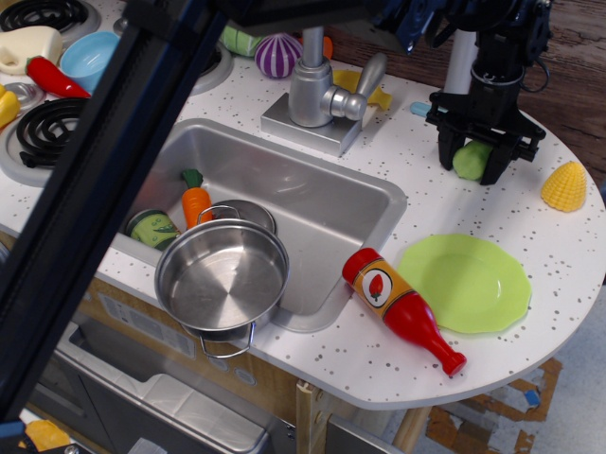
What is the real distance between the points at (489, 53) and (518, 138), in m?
0.085
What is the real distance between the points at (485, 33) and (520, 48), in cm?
2.8
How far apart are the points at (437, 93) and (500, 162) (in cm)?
8.2
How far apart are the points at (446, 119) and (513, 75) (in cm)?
7.4
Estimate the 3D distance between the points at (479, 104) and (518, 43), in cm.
6.3
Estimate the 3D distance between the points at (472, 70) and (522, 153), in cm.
8.6
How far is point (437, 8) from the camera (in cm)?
30.2
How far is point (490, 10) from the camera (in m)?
0.344
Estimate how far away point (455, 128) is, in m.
0.505
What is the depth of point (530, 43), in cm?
41.5
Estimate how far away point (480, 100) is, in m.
0.470
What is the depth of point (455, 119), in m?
0.505
